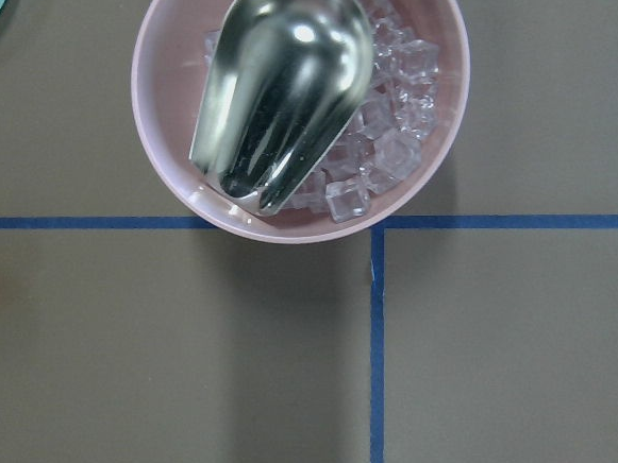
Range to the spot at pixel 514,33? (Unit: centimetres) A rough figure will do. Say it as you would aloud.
Thirty-seven centimetres
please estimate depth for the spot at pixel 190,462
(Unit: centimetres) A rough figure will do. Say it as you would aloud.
Thirty-nine centimetres
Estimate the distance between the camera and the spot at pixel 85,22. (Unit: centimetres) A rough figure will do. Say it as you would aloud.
Forty-two centimetres
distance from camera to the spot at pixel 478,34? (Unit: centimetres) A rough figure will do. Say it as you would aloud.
Thirty-seven centimetres
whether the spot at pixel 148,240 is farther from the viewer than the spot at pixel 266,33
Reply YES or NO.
YES
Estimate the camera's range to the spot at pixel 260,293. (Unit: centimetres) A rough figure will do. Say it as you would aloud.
Thirty-nine centimetres
